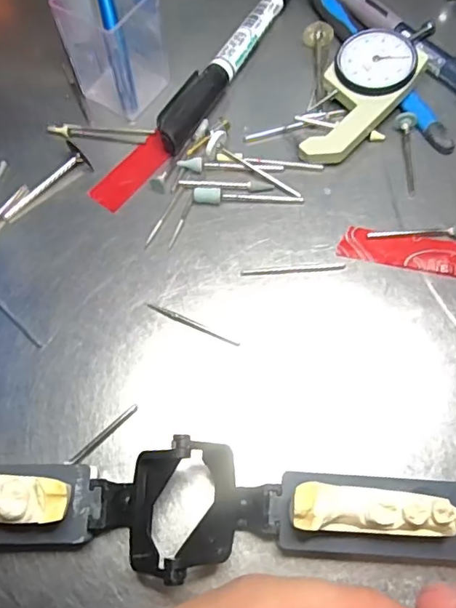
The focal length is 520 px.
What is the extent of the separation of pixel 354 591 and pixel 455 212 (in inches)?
6.79

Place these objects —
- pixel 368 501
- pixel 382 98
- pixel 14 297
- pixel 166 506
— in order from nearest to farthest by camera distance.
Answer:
pixel 368 501, pixel 166 506, pixel 14 297, pixel 382 98

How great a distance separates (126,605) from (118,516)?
3.0 centimetres

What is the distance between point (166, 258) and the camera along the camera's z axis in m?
0.228

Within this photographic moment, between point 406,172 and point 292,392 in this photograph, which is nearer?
point 292,392

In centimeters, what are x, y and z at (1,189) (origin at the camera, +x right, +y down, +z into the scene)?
(-10.3, -5.2, 24.6)

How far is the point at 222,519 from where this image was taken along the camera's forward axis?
0.556ft

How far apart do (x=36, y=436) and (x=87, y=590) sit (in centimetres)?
5.9

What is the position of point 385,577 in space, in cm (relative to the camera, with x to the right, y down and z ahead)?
(5.5, 9.5, 17.4)

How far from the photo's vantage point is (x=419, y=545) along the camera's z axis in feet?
0.561

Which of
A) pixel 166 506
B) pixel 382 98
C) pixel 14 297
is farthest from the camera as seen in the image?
pixel 382 98

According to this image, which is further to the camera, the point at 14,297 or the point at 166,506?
the point at 14,297

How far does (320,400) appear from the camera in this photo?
202 mm

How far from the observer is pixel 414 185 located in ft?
0.790

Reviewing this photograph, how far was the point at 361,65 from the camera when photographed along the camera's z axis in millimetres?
250

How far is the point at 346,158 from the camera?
245 millimetres

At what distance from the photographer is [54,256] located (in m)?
0.232

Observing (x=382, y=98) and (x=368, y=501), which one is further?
(x=382, y=98)

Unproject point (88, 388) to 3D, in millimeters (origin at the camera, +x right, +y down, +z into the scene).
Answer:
(-54, 33, 205)

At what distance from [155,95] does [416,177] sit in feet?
0.434

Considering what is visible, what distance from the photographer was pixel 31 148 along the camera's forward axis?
0.257 metres

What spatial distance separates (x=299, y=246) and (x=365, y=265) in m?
0.029

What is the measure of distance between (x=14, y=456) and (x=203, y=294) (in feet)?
0.314
